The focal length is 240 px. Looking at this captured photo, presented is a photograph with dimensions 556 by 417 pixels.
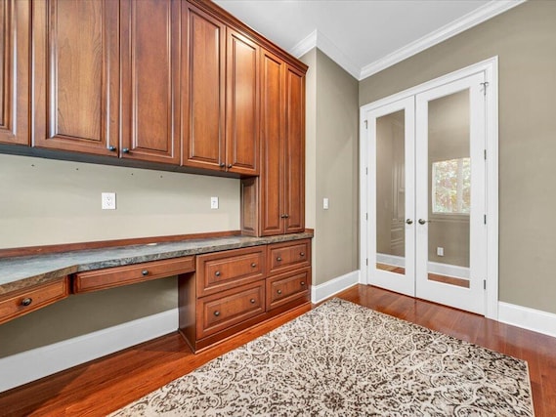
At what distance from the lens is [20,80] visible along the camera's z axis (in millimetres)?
1366

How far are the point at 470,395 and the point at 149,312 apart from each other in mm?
2334

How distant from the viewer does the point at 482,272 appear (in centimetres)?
229

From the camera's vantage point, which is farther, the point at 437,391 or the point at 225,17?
the point at 225,17

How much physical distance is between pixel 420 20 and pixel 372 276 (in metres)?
3.01

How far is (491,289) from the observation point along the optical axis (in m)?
2.22

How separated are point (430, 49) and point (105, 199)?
3636mm

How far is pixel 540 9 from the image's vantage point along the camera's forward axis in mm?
1976

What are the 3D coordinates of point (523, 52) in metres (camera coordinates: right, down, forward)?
(2.24, -1.43, 2.07)

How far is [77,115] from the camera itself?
1.54 m

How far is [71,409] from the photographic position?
1376 millimetres

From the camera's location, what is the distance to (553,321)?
6.27 ft

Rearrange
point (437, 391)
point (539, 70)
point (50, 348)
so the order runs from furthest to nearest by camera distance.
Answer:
1. point (539, 70)
2. point (50, 348)
3. point (437, 391)

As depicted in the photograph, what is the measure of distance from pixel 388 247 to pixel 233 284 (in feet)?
6.92

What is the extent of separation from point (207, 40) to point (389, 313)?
3069 mm

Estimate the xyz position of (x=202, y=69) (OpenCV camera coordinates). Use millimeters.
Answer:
(-624, -1164, 2038)

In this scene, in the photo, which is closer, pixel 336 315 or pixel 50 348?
pixel 50 348

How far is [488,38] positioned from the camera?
7.44 feet

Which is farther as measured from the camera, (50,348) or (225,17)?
(225,17)

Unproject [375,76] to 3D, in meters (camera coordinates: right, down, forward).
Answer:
(1.35, -1.80, 3.20)

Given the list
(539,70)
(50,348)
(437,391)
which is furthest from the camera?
(539,70)

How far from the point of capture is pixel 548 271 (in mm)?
1951

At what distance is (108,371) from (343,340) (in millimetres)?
1704
